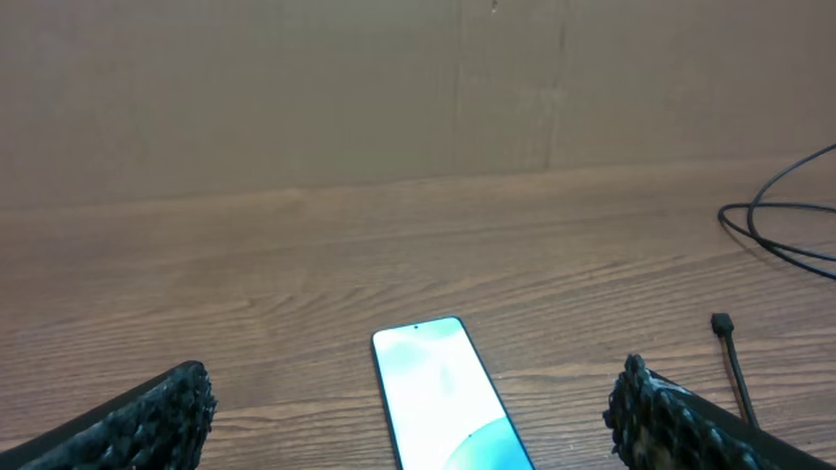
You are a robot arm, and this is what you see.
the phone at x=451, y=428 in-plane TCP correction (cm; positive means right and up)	[2, -15]
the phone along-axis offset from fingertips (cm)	12
